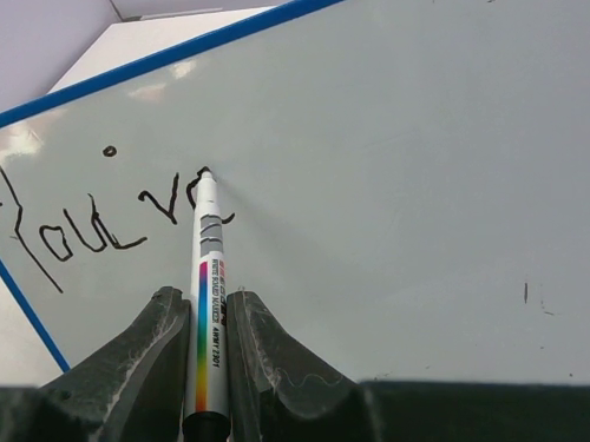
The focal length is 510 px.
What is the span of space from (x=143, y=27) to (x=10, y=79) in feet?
0.728

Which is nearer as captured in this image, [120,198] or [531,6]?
[531,6]

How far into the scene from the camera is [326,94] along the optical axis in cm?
20.5

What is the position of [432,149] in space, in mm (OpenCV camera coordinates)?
(53, -28, 212)

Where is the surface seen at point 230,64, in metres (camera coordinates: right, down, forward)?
(-0.026, -0.061, 0.201)

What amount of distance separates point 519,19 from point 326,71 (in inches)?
2.65

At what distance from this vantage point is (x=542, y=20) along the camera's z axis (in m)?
0.191

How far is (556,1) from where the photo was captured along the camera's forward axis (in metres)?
0.189

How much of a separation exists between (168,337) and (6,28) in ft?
2.577

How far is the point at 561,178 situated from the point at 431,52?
0.236 ft

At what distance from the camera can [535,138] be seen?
0.685 ft

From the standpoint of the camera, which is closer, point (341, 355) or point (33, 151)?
point (33, 151)

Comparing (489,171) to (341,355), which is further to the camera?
(341,355)

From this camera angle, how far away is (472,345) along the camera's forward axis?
0.255 meters

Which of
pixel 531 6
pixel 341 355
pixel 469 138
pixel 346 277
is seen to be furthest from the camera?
pixel 341 355

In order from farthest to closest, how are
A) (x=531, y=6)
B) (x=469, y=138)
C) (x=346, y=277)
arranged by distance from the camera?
(x=346, y=277) > (x=469, y=138) > (x=531, y=6)

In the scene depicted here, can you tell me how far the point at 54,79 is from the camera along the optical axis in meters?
0.783

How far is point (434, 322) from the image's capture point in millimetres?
251

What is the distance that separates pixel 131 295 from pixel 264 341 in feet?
0.571

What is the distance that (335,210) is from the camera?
0.742 feet

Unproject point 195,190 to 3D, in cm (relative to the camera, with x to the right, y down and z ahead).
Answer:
(-4.4, -1.4, 22.4)

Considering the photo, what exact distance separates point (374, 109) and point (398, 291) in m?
0.086

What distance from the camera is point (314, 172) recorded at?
0.719ft
